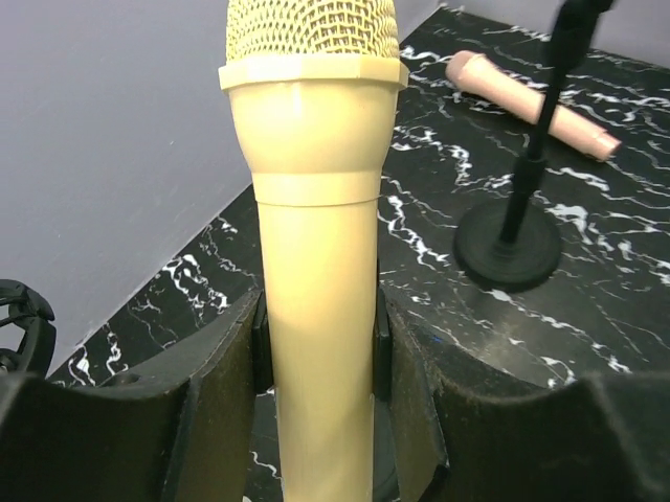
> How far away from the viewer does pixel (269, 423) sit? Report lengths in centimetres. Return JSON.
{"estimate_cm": 41}
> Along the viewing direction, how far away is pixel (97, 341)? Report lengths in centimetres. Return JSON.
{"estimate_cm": 51}
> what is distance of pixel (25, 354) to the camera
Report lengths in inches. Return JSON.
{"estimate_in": 6}
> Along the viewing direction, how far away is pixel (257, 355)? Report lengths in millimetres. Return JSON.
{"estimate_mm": 123}
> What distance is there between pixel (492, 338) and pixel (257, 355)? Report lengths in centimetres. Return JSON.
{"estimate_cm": 34}
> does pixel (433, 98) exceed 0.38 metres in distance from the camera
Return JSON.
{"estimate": true}
